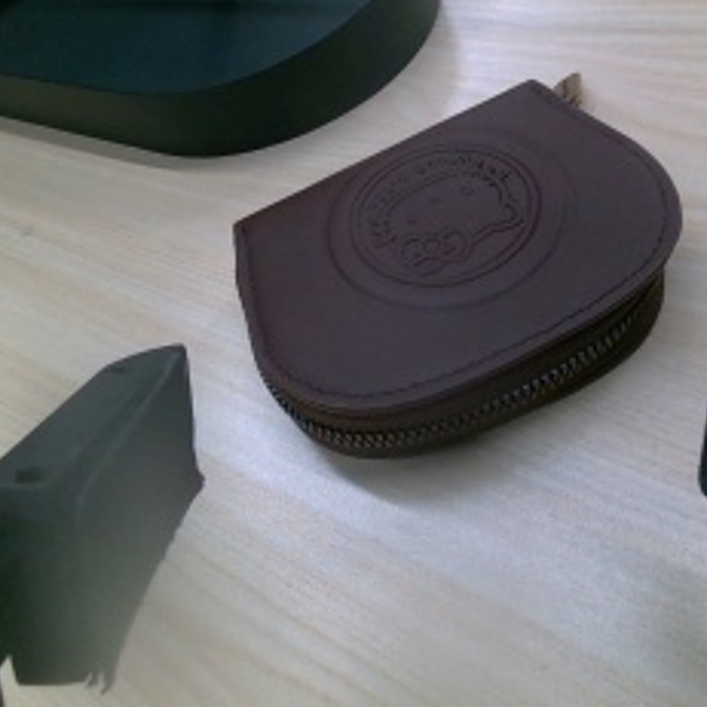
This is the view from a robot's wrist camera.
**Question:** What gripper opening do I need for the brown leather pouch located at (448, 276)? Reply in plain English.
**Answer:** The real-world width of the brown leather pouch located at (448, 276) is close to 10.5 centimetres.

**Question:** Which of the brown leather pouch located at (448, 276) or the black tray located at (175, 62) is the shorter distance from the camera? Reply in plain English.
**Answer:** In the comparison between the brown leather pouch located at (448, 276) and the black tray located at (175, 62), the closer to the camera is the brown leather pouch.

